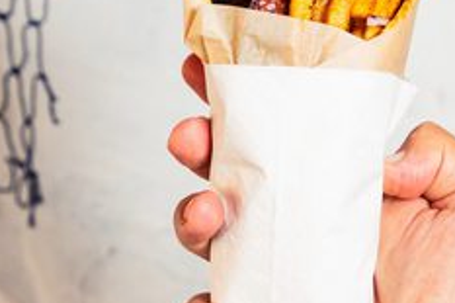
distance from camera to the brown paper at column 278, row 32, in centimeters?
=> The z-distance from the camera to the brown paper at column 278, row 32 is 50.7 centimeters.
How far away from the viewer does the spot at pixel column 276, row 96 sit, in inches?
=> The spot at pixel column 276, row 96 appears at a camera distance of 19.9 inches.
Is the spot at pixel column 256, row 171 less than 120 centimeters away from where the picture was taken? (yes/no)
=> Yes.
